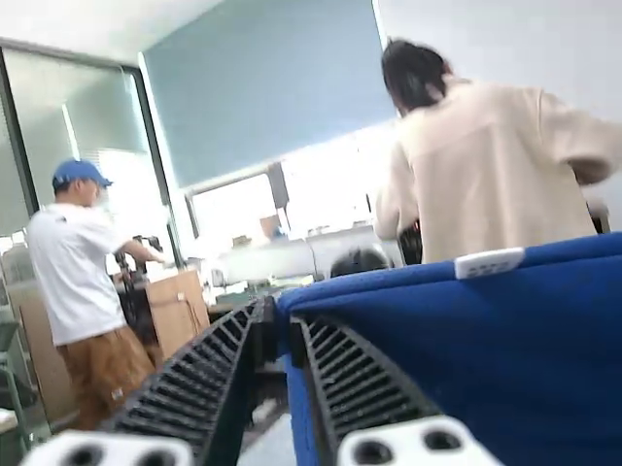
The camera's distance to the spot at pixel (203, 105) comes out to 3.1 metres.
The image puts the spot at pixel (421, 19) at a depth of 2.1 metres.
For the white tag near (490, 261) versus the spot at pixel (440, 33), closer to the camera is the white tag near (490, 261).
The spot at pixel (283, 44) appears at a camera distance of 2.7 metres.
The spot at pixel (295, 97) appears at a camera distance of 2.7 metres.
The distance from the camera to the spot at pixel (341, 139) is 2.6 metres.
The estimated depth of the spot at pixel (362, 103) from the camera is 2.5 metres.
